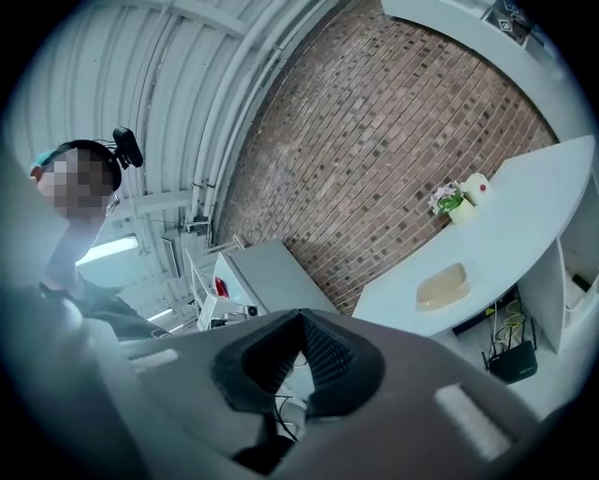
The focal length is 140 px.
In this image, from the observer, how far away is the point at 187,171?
4.511 feet

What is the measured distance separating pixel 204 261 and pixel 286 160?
49.79 inches

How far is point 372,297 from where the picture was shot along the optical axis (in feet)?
2.314

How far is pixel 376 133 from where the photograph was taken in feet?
2.142

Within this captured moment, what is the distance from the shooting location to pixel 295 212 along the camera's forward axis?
44.61 inches

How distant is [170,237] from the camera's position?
63.55 inches

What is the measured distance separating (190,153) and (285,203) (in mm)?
1344

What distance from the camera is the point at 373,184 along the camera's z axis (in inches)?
29.67

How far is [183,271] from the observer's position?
2.296m

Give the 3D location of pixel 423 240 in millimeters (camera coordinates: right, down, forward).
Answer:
(709, 2, 661)

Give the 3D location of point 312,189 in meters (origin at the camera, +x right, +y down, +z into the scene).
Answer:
(0.089, -0.366, 0.998)

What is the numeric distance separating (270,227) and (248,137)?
3.193 feet

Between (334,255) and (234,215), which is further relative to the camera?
(234,215)

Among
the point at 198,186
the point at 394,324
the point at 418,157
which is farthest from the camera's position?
the point at 198,186

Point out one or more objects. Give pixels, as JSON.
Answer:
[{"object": "container", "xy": [442, 286]}]

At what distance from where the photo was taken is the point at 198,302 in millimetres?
1678

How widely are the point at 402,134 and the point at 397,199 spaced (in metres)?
0.375
